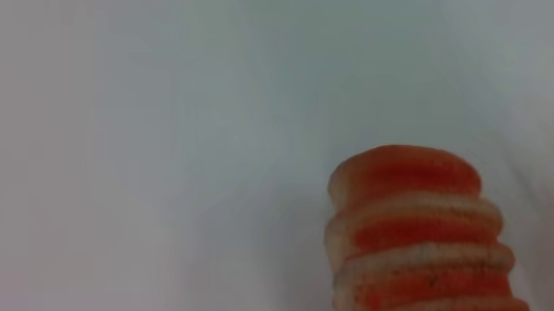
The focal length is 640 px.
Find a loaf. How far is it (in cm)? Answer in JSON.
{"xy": [420, 243], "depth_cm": 19.6}
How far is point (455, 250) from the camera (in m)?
0.196
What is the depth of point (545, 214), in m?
0.262
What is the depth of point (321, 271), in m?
0.226
